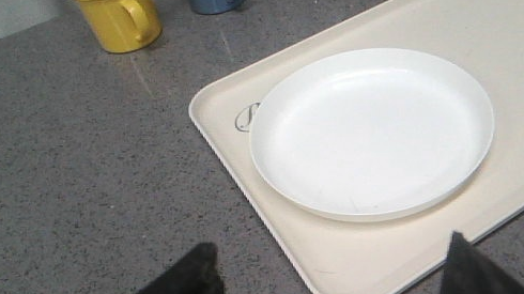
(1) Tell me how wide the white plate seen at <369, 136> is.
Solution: 17.9 centimeters, roughly.
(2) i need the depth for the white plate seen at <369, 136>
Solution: The depth is 40.8 centimeters.
